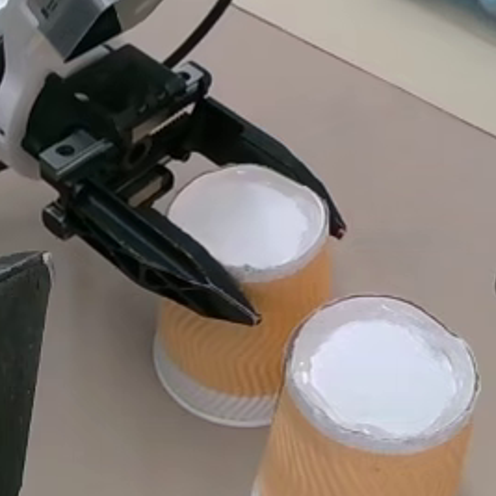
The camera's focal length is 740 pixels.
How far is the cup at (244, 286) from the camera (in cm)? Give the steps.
Physical size ≈ 9.5 cm
Edge pixels: (231, 424), (257, 167)
Size in pixels = √((257 - 231)² + (424 - 167)²) = 258 px
Distance = focal length × physical size / size in pixels = 740 × 9.5 / 258 = 27.2 cm
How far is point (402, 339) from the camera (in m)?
0.211
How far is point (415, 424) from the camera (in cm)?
19.3
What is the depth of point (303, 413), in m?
0.199
